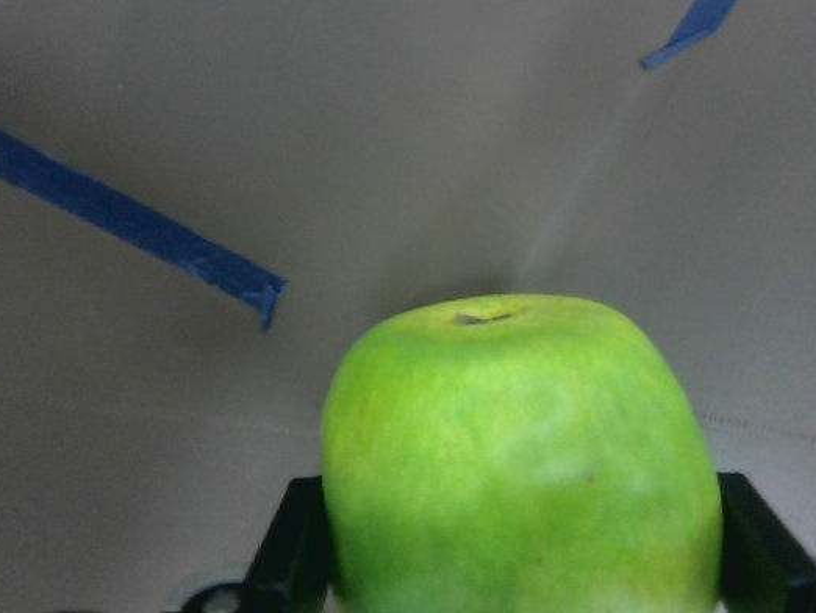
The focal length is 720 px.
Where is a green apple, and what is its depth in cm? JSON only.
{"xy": [518, 465], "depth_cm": 12.9}
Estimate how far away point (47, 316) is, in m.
0.175
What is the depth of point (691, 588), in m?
0.130
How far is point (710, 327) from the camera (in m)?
0.207
